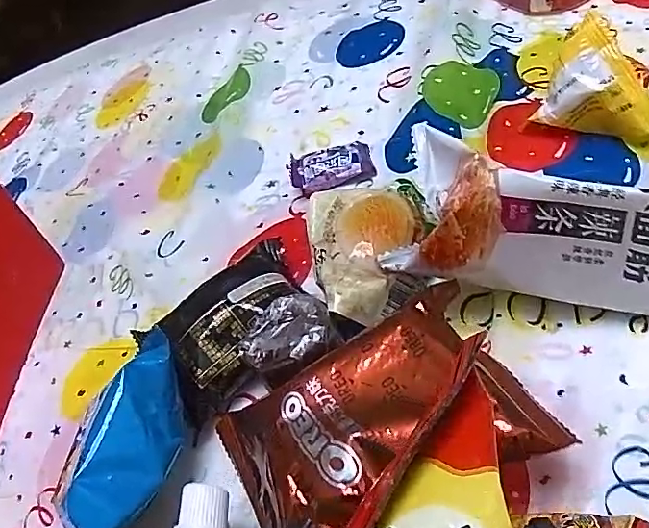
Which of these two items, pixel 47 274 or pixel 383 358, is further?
pixel 47 274

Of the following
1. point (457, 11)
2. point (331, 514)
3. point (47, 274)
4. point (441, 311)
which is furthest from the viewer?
point (457, 11)

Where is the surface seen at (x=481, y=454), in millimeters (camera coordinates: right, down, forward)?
(31, 38, 139)

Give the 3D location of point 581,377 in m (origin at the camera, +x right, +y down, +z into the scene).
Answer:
(0.087, 0.037, 0.231)

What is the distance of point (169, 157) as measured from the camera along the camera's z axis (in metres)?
0.422

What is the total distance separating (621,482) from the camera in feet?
0.657

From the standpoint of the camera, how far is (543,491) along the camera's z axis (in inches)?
8.21

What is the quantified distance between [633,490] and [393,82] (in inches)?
10.41

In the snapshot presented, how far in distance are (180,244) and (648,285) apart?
0.226 m

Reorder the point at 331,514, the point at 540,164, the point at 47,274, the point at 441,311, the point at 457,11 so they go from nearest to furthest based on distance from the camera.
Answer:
the point at 331,514 → the point at 441,311 → the point at 540,164 → the point at 47,274 → the point at 457,11

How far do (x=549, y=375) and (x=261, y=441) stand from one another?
0.328 ft

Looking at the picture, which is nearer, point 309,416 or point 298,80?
point 309,416

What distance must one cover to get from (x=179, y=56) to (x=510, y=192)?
371mm

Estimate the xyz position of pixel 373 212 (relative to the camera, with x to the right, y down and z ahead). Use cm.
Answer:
(1.9, -2.0, 27.9)

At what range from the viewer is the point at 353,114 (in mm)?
384

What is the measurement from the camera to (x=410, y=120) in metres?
0.351

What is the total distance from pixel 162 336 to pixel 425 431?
13.6 cm

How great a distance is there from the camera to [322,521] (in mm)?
201

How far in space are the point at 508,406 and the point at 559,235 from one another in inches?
2.38

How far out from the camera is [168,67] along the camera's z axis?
51.5cm

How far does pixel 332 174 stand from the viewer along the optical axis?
0.345 metres

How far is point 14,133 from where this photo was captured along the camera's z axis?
0.558m

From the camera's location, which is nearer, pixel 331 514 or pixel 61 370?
pixel 331 514
